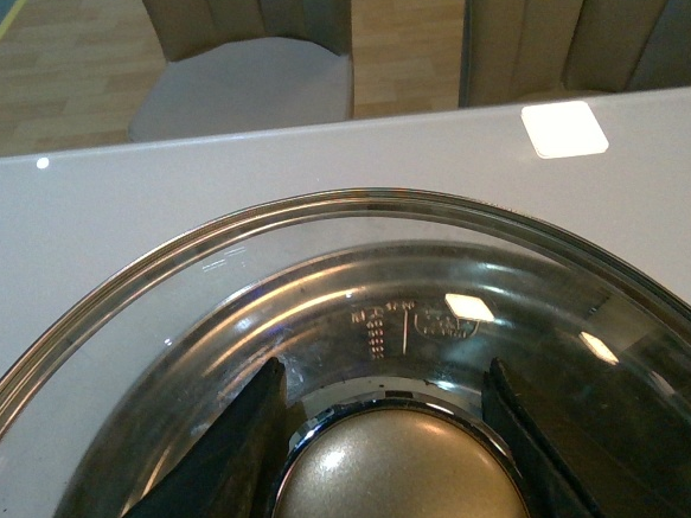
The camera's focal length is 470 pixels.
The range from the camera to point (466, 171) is 422 mm.
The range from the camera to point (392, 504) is 74 mm.
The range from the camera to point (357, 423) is 79 mm.
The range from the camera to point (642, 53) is 859 mm.
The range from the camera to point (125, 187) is 446 mm.
